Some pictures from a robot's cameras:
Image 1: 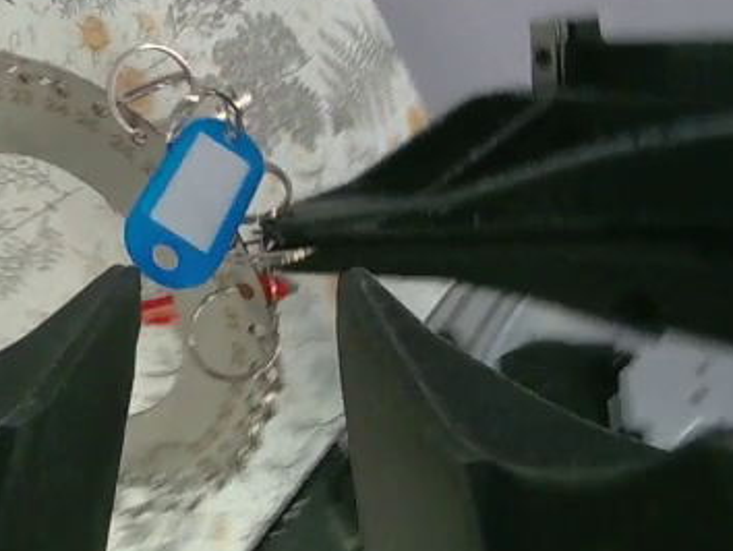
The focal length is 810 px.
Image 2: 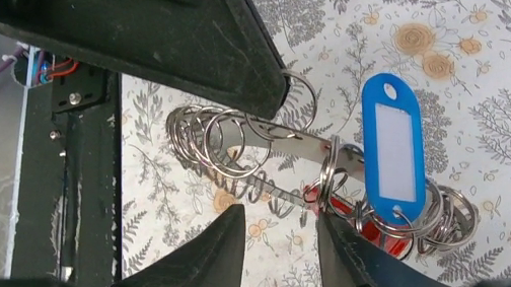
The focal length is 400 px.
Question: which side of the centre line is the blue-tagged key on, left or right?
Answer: Right

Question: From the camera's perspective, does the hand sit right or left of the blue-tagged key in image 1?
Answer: Right

